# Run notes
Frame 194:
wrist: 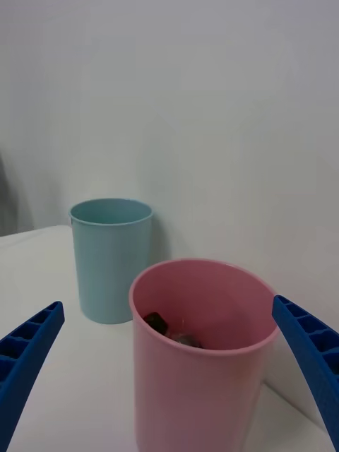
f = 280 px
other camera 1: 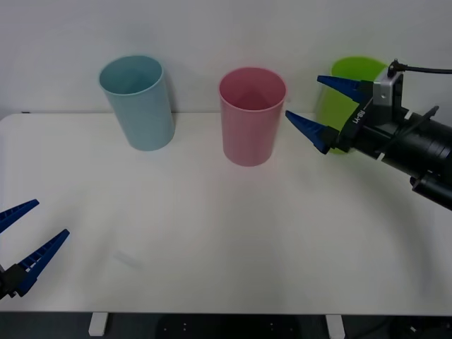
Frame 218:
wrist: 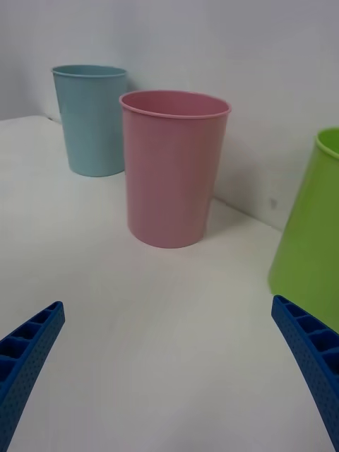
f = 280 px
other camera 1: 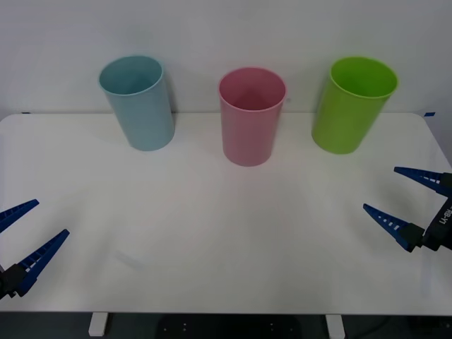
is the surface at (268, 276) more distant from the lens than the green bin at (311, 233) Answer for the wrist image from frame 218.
yep
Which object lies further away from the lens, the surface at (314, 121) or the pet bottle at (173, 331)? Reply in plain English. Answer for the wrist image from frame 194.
Looks like the pet bottle at (173, 331).
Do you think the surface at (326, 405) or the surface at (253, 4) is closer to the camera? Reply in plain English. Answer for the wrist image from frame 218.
It looks like the surface at (326, 405) is nearer.
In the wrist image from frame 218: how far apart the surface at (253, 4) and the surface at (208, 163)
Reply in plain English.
Approximately 0.260 m.
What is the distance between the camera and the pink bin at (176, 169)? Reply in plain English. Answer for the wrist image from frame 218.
About 0.386 m from the camera.
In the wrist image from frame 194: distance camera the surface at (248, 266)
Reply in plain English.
I'd say 0.447 m.
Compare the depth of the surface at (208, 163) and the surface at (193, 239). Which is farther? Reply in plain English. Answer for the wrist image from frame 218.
The surface at (193, 239) sits farther back.
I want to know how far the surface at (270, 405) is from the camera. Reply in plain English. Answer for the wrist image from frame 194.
Approximately 0.421 m.
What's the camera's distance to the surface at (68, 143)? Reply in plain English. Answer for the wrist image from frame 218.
Maybe 0.641 m.
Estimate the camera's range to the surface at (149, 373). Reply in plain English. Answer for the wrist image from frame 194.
About 0.275 m from the camera.
